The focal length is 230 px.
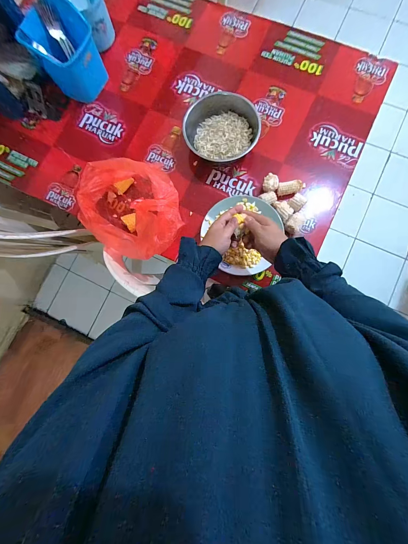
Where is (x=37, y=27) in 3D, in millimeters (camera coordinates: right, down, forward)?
(-424, -622, 582)

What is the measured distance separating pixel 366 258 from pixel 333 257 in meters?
0.16

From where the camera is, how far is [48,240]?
0.71m

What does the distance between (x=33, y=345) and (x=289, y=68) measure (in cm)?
173.6

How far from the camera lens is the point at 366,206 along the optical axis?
133.4 cm

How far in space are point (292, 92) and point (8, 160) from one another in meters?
0.86

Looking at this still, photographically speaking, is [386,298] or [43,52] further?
[386,298]

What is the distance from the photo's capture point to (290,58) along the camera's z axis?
2.214 feet

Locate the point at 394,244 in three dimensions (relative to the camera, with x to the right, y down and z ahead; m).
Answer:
(1.087, -0.156, 1.304)

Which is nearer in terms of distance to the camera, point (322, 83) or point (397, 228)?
point (322, 83)

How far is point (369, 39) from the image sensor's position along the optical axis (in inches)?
57.89

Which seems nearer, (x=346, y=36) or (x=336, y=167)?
(x=336, y=167)

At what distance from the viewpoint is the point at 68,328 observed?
54.42 inches

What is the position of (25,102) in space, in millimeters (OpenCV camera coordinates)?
(-528, -501, 677)

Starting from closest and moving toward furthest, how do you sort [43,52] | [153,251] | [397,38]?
[153,251] → [43,52] → [397,38]

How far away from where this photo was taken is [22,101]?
2.226ft

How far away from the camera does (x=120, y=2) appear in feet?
2.37

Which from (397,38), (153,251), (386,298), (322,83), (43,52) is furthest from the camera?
(397,38)

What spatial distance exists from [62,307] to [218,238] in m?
1.30

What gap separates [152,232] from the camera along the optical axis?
1.611ft

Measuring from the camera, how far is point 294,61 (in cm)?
67.6

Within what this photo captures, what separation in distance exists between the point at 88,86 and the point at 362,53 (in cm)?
80.7

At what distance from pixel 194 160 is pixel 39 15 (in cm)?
51.0
